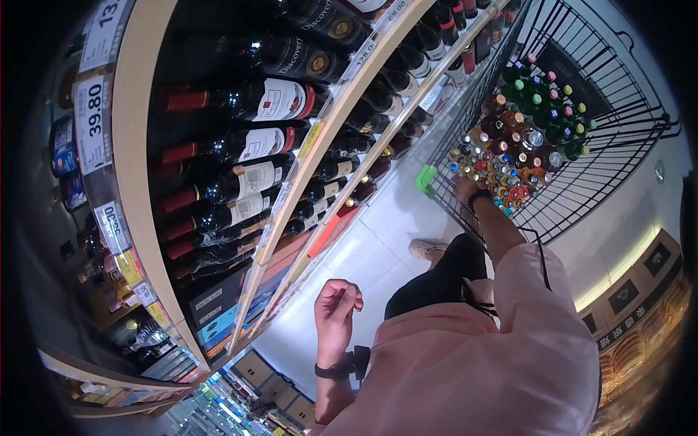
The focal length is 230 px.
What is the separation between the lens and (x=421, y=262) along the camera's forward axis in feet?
4.677

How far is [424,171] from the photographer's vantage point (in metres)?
0.528

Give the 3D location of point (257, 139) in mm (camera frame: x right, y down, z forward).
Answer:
(-164, -146, 321)

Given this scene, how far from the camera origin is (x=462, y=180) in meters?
0.597

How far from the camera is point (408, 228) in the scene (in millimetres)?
1480

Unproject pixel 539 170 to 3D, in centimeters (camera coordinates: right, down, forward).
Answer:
(58.9, -18.8, 53.7)

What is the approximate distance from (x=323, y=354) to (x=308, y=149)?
15.75 inches

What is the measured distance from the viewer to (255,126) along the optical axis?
0.322 metres

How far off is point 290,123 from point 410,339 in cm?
46.6

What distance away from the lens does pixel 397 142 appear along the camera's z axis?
0.987 m

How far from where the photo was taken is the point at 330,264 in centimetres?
197.9

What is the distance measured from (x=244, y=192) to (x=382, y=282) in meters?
1.510

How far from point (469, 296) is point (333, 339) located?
298mm

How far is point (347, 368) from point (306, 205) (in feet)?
1.943

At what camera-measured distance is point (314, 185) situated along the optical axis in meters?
0.751

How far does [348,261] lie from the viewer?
187.2 cm

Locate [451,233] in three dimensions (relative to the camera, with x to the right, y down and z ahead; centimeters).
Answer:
(60.8, 3.4, 138.6)
